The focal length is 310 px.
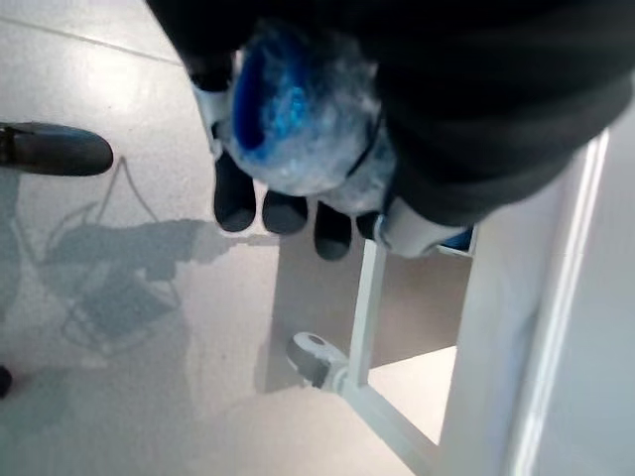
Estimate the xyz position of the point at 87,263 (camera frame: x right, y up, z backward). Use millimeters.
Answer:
(-365, -12, -483)

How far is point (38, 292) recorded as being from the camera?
0.459m

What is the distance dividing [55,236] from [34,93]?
7.72 inches

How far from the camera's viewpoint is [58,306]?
47.5cm

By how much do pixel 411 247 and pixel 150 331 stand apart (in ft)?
1.871

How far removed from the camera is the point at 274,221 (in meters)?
0.130

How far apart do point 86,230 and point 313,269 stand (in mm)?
413

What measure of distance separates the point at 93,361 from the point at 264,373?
1.042 ft

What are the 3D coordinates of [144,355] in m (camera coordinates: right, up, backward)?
(-0.318, -0.178, -0.553)

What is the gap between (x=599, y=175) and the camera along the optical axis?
0.686 feet

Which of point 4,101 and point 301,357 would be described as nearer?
point 4,101

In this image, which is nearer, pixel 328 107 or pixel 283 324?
pixel 328 107

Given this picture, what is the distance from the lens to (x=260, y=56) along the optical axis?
0.077 metres

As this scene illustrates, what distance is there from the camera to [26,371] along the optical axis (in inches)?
18.53

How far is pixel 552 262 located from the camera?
0.226m

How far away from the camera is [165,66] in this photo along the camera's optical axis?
19.21 inches

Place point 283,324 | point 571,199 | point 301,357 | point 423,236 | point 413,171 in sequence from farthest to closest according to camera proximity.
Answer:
point 283,324
point 301,357
point 571,199
point 423,236
point 413,171

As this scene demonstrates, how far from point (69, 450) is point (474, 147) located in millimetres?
743

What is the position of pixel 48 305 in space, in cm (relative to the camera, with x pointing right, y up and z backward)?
(-41.5, -7.6, -46.8)

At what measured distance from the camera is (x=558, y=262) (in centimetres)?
22.3

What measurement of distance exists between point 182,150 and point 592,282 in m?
0.557

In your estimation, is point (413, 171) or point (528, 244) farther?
point (528, 244)

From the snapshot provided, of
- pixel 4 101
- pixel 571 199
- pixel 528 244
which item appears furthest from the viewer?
pixel 4 101
